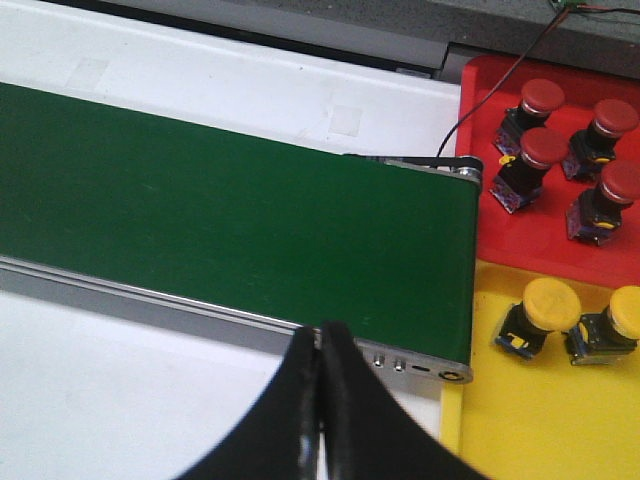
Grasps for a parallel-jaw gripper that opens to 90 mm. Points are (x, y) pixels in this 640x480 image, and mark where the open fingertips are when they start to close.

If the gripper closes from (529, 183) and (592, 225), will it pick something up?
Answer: No

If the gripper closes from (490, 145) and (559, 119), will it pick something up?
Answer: No

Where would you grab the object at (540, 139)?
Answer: [[500, 149], [563, 181]]

